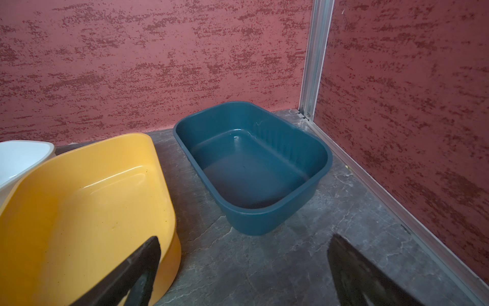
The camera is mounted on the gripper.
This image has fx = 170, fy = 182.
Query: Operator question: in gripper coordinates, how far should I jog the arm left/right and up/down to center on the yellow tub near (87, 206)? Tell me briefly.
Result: It's 22.8 centimetres left and 10.1 centimetres down.
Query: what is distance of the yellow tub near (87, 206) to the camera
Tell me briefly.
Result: Its depth is about 25.7 centimetres.
